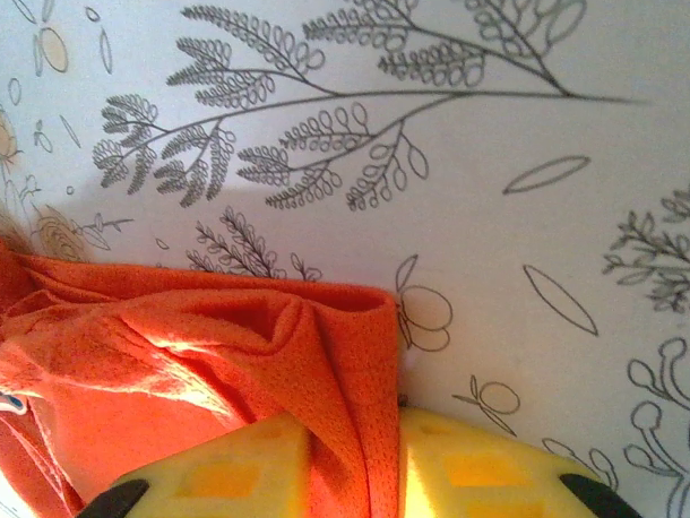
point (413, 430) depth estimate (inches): 3.1
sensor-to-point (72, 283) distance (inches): 5.0
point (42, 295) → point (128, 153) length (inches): 2.5
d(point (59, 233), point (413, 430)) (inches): 4.8
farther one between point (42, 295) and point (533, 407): point (42, 295)
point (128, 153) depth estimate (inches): 4.0
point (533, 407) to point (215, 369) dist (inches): 2.5
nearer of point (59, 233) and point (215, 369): point (215, 369)
